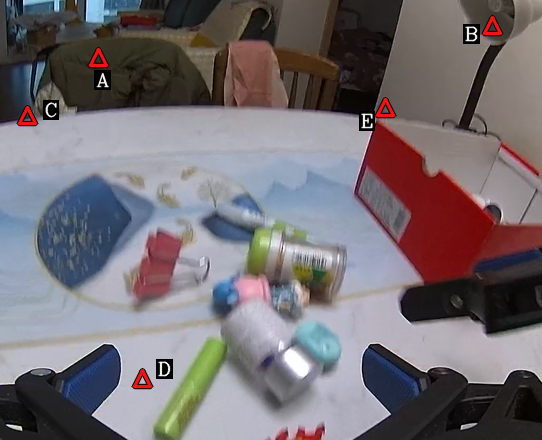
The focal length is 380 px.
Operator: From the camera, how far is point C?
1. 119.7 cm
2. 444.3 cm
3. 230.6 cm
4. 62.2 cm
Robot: 3
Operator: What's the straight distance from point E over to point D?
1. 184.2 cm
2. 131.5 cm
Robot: 2
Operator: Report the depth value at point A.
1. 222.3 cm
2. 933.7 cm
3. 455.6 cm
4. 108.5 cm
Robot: 4
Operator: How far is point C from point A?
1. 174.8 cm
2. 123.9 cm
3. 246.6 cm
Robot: 1
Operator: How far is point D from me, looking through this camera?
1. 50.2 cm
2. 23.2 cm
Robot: 2
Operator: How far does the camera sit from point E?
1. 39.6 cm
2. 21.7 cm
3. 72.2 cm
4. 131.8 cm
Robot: 4
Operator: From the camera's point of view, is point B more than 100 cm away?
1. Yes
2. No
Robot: 2
